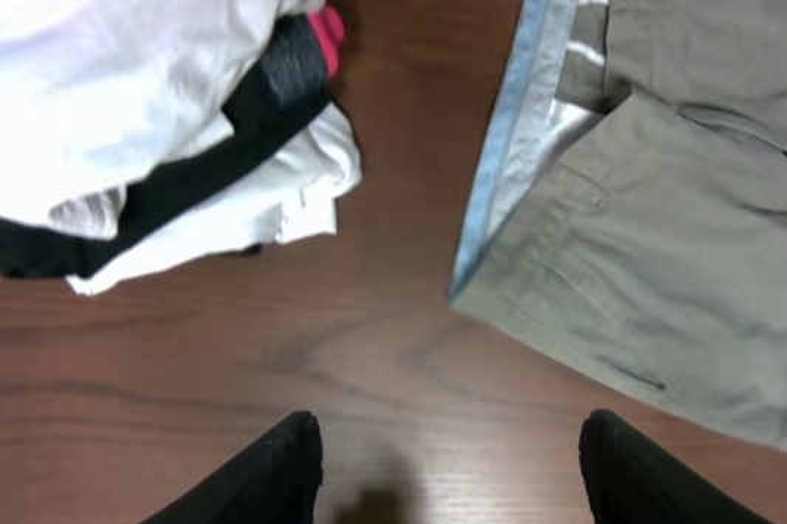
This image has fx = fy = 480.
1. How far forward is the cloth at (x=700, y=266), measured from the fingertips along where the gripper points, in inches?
Roughly 10.6 inches.
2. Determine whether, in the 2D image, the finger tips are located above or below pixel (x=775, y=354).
In the 2D image, the finger tips are below pixel (x=775, y=354).
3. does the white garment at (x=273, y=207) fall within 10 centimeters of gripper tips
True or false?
false
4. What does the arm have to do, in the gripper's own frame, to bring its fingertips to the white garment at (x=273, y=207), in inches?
The gripper should go 4.6 inches to the left, 1.2 inches down and 9.0 inches forward.
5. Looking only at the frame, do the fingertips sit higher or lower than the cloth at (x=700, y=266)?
In the frame, the fingertips appear lower than the cloth at (x=700, y=266).
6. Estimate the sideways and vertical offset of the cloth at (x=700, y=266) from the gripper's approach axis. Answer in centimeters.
The alignment correction needed for the cloth at (x=700, y=266) in the tool frame is 19.7 centimeters to the right and 9.4 centimeters down.
